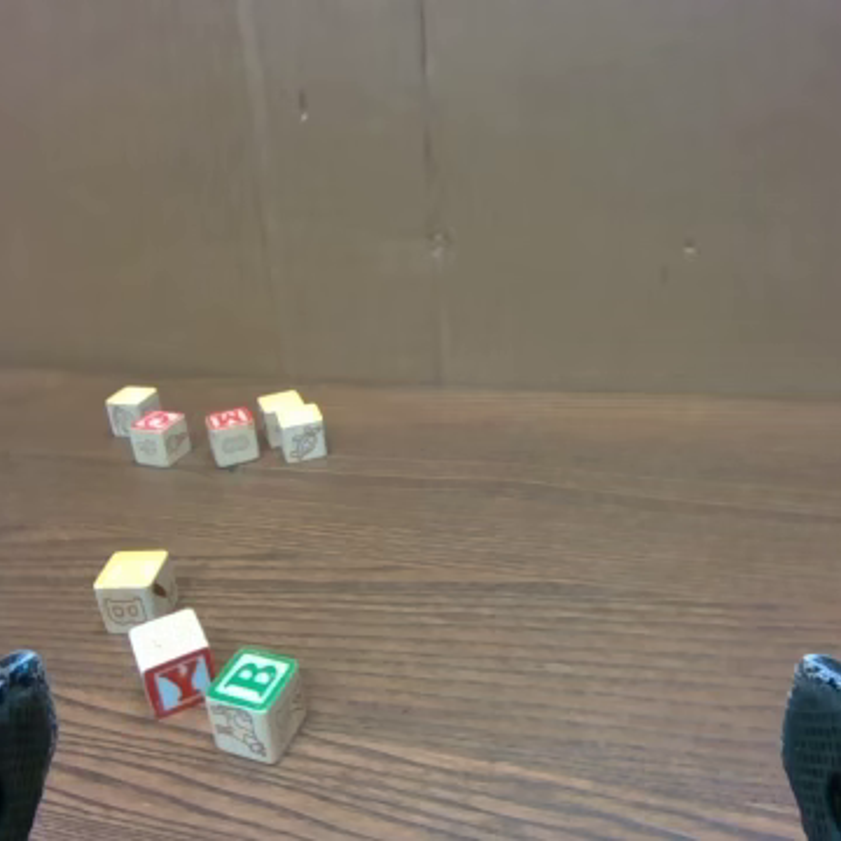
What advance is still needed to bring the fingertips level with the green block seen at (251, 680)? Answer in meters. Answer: approximately 0.168 m
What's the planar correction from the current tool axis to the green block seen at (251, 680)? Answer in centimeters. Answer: left 6.9 cm; down 15.9 cm
